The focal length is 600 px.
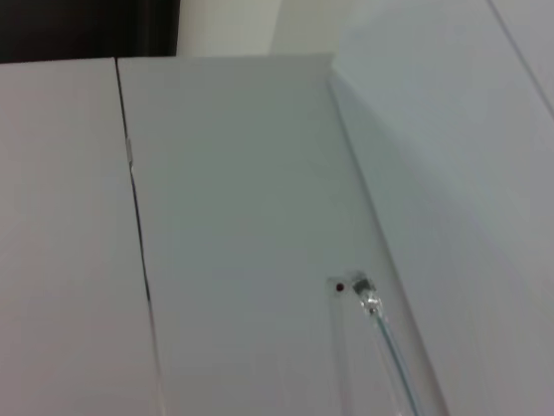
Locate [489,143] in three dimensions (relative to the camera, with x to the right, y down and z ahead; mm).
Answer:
(239, -72, 679)

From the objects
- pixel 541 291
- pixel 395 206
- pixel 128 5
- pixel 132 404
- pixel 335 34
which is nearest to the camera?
pixel 541 291

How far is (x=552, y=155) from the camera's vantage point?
58.7 centimetres

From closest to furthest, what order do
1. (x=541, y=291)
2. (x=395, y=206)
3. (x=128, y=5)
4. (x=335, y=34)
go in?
(x=541, y=291)
(x=395, y=206)
(x=335, y=34)
(x=128, y=5)

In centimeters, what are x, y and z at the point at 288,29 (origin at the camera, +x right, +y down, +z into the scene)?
(2.7, -39.9, 134.6)

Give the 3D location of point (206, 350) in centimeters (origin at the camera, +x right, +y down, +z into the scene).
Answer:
(-9.4, 18.9, 80.4)

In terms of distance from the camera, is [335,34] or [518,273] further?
[335,34]

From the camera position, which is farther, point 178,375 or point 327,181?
point 327,181

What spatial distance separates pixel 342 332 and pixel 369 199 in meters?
0.233

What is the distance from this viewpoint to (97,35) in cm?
282.7

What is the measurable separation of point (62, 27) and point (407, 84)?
2.320 metres

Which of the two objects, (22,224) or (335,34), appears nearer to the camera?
(22,224)

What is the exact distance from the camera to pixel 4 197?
856 mm

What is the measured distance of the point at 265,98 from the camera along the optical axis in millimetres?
1034

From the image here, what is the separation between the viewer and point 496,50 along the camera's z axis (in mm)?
653

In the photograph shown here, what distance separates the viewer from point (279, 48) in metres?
1.408

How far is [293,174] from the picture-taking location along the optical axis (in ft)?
3.178

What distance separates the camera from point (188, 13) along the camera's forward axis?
7.491 ft

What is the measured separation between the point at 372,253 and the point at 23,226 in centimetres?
50.6

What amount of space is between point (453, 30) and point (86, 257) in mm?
562

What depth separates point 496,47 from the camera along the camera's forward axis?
0.652m

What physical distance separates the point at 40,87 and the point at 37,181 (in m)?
0.175

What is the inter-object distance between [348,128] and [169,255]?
0.399 meters
